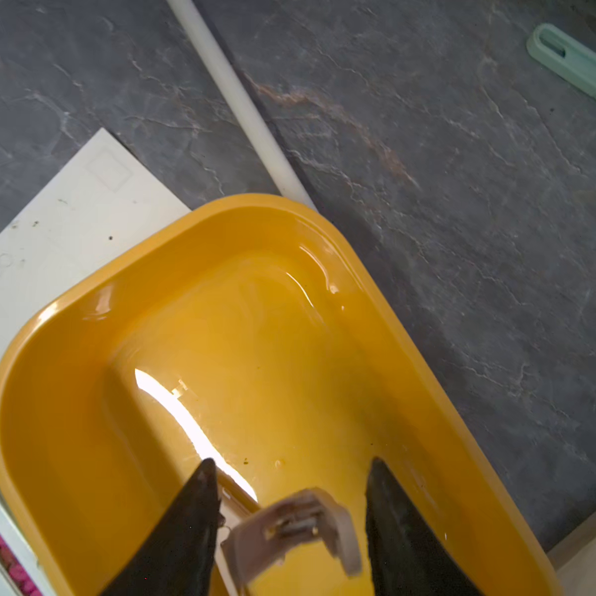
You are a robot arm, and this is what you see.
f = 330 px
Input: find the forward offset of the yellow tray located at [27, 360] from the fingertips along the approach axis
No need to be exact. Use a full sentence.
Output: Depth-wise, along the approach, the yellow tray located at [27, 360] lies in front of the fingers by 5 centimeters.
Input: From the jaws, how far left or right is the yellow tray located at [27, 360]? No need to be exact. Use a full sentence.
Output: Centering the tool tip on the yellow tray located at [27, 360] calls for a sideways translation of 11 centimeters left.
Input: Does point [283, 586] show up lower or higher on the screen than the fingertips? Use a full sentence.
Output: In the frame, point [283, 586] appears lower than the fingertips.
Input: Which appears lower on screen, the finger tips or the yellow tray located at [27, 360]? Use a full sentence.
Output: In the image, the finger tips appear lower than the yellow tray located at [27, 360].
